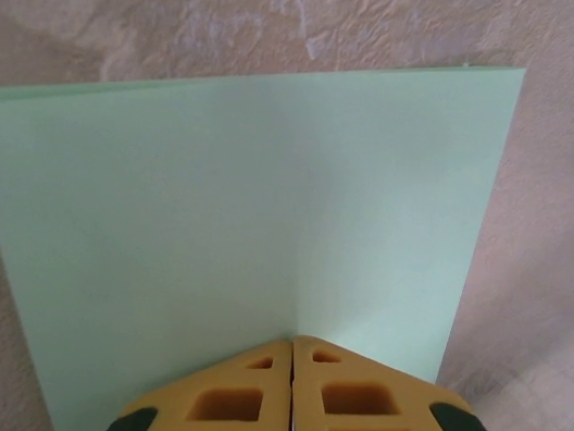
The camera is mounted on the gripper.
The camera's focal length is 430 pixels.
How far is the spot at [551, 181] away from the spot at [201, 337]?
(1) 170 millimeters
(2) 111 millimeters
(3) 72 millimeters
(2) 111 millimeters
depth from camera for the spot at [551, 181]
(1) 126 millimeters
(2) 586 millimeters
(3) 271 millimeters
(1) 126 millimeters
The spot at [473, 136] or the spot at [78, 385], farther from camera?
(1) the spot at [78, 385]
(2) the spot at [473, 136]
(2) the spot at [473, 136]
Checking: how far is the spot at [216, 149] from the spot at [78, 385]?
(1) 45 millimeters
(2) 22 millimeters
(1) 45 millimeters
